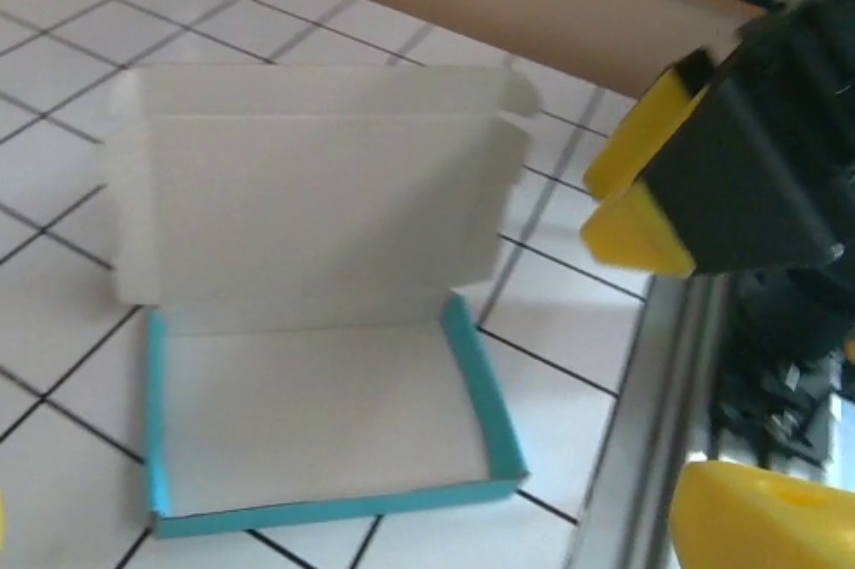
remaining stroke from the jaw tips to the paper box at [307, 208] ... 29.5 centimeters
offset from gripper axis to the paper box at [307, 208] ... left 1.4 centimeters and down 8.4 centimeters
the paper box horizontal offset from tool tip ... left 1.4 centimeters
